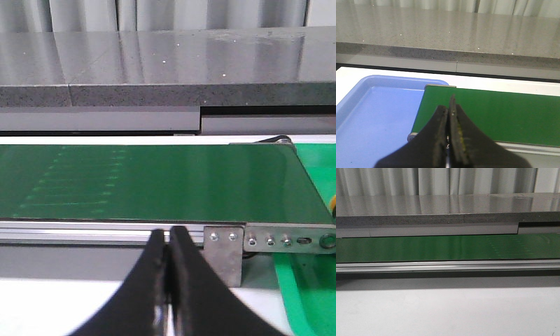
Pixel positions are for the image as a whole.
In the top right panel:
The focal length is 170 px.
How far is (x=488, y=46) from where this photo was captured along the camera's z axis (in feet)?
1.995

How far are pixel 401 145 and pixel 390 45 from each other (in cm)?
34.6

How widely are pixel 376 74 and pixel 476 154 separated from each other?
59.4 cm

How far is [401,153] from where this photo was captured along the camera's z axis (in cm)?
6.3

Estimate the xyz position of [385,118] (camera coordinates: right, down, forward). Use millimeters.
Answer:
(-153, 104, 421)

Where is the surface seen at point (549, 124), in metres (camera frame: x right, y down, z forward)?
(0.199, 0.096, 0.341)

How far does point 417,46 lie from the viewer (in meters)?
0.578

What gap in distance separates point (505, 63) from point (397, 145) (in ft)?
1.351

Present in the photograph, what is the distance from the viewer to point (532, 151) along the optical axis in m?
0.308

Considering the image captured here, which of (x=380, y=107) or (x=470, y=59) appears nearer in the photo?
(x=380, y=107)

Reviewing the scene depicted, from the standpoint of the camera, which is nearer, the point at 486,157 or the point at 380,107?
the point at 486,157

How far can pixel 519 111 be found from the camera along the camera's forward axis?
371mm

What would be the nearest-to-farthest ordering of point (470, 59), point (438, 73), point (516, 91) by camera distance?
point (516, 91)
point (470, 59)
point (438, 73)

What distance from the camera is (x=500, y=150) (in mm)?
65

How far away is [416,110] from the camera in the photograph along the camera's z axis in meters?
0.450

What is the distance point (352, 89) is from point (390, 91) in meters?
0.097

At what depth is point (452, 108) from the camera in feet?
0.361

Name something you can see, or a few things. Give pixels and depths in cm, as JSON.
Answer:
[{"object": "light-blue plastic tray", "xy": [374, 119], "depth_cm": 41.8}]
